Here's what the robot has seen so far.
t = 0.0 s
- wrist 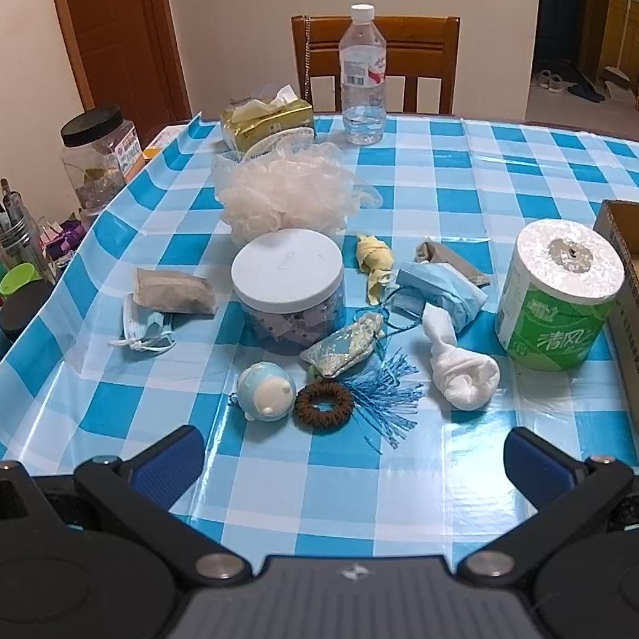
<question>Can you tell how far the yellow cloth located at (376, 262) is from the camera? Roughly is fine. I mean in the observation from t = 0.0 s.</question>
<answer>46 centimetres.</answer>
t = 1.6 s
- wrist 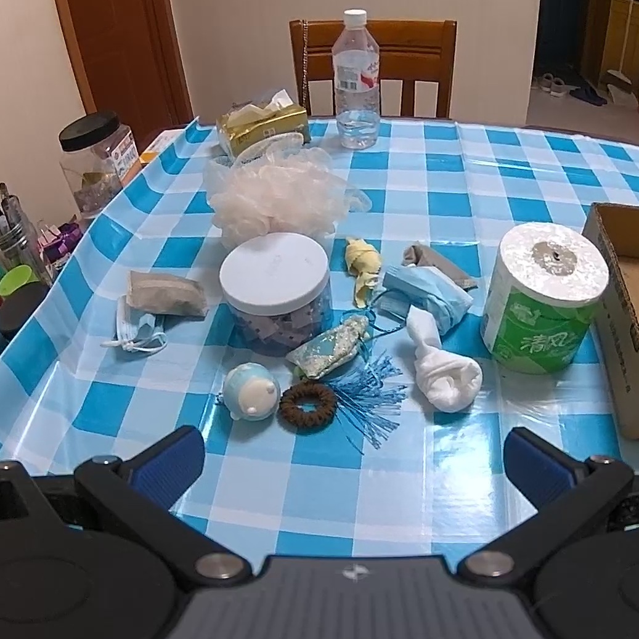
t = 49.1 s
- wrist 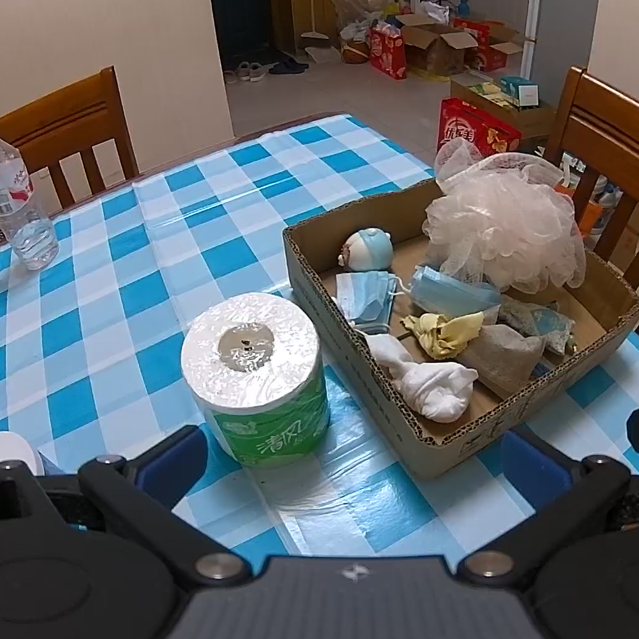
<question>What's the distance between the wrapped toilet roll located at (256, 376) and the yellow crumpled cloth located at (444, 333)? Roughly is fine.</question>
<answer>16 centimetres.</answer>
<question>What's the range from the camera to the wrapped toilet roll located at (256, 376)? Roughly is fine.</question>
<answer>29 centimetres.</answer>
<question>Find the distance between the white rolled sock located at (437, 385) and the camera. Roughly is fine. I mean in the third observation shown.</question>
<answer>35 centimetres.</answer>
